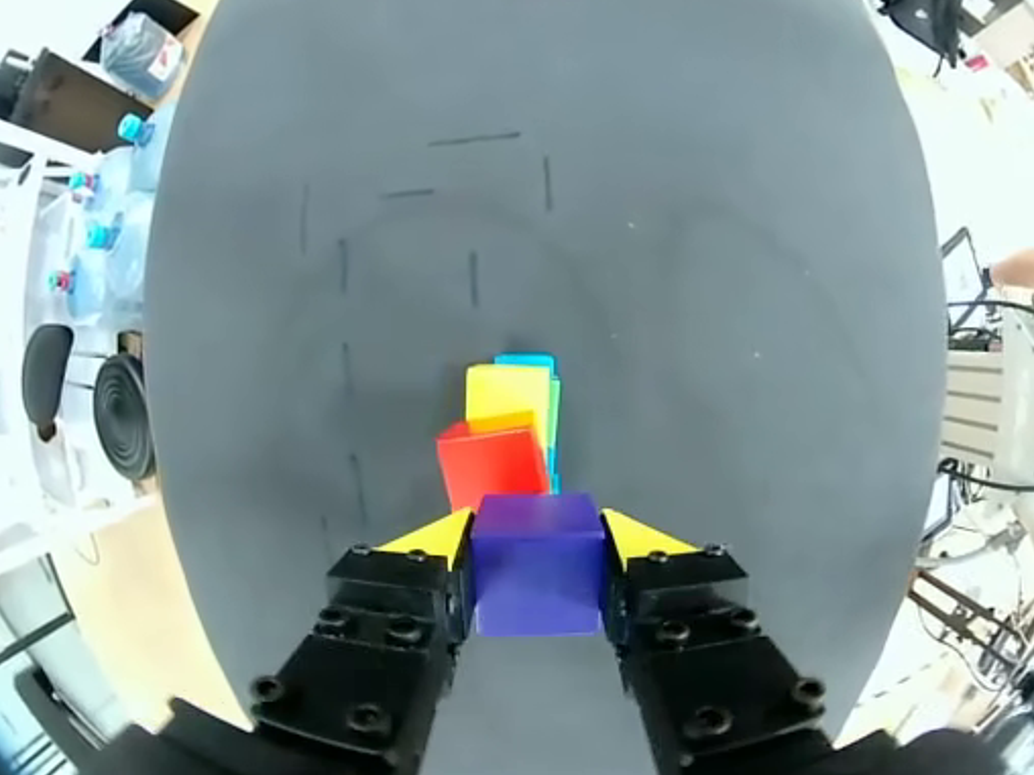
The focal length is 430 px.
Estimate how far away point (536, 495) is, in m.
0.115
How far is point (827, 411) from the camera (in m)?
0.243
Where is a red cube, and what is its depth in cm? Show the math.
Position in the image: (493, 462)
Opposite edges: (443, 472), (540, 448)
Apparent size = √((540 - 443)² + (472 - 448)²) = 100 px
True size ≈ 3.2 cm
Distance from the camera = focal length · true size / apparent size = 430 · 3.2 / 100 = 13.8 cm
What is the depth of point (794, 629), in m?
0.247
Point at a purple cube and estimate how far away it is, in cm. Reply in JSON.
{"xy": [538, 564], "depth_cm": 9.3}
